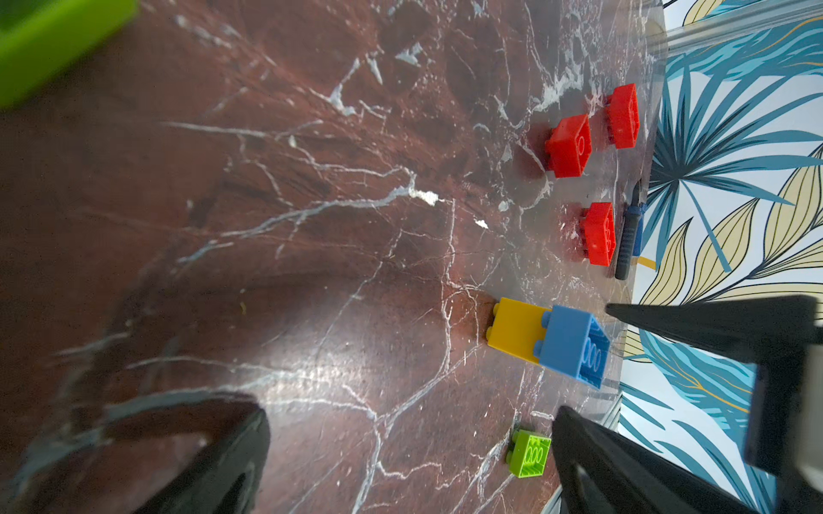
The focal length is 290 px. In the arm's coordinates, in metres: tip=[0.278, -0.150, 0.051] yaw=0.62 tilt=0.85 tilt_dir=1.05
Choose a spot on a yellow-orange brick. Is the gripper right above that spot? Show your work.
Yellow-orange brick: pixel (517, 328)
Spot straight below the gripper: (348, 376)
Error right in the picture ≈ 0.108 m
Error up in the picture ≈ -0.006 m (measured parallel to the ground, though from here the point appears above the landing spot)
Picture right, in the arm's axes = (cos(yaw), sin(yaw)) = (cos(0.62), sin(0.62)) = (0.814, 0.581)
Picture up, in the arm's axes = (-sin(yaw), cos(yaw)) = (-0.581, 0.814)
Move = error right · picture right + error up · picture up = 0.108 · (0.814, 0.581) + (-0.006) · (-0.581, 0.814) = (0.091, 0.058) m
Target = tip + move = (0.278, -0.150) + (0.091, 0.058) = (0.369, -0.092) m
Length of the move = √(0.091² + 0.058²) = 0.108 m
Lined up (within 0.02 m)? 0.108 ≥ 0.02, so no
